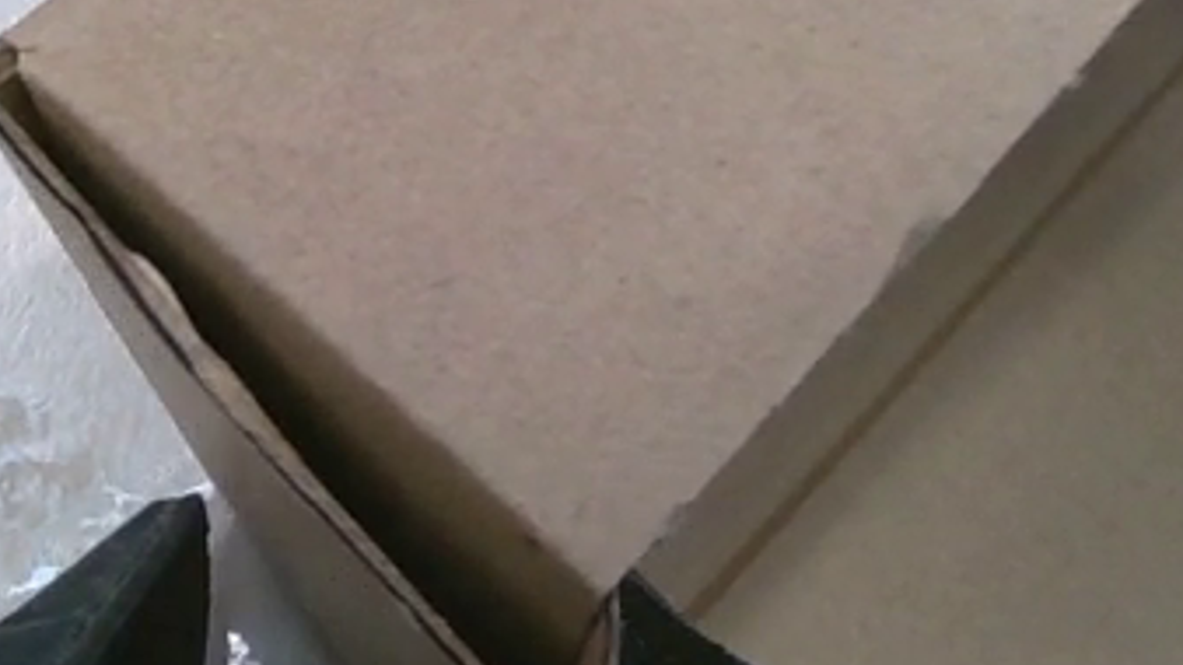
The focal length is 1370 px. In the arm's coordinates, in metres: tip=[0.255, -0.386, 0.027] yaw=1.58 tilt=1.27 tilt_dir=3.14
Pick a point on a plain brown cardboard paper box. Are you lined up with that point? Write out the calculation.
Plain brown cardboard paper box: pixel (530, 103)
Where the gripper would land, going straight down: (370, 541)
Offset right in the image ≈ 0.011 m
Offset up in the image ≈ 0.009 m
Image right, in the arm's axes = (cos(yaw), sin(yaw)) = (cos(1.58), sin(1.58)) = (-0.009, 1.000)
Image up, in the arm's axes = (-sin(yaw), cos(yaw)) = (-1.000, -0.009)
Move = offset right × image right + offset up × image up = 0.011 × (-0.009, 1.000) + 0.009 × (-1.000, -0.009) = (-0.009, 0.011) m
Goal = tip + move = (0.255, -0.386) + (-0.009, 0.011) = (0.246, -0.375) m
Length of the move = √((-0.009)² + 0.011²) = 0.014 m
Lined up (within 0.02 m)? 0.014 < 0.02, so yes
